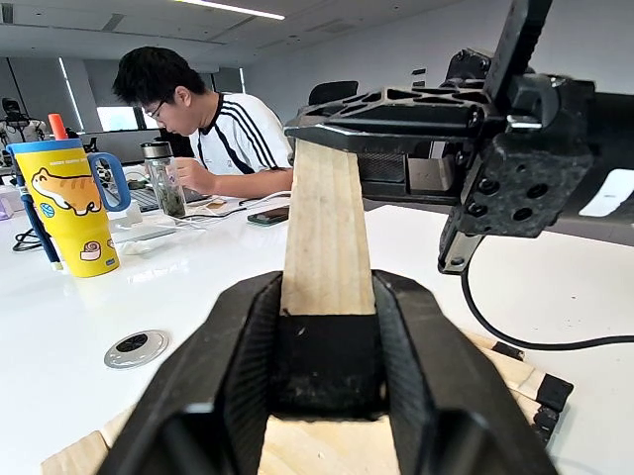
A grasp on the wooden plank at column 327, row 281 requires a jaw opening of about 0.026m.
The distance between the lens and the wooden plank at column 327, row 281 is 0.090m.
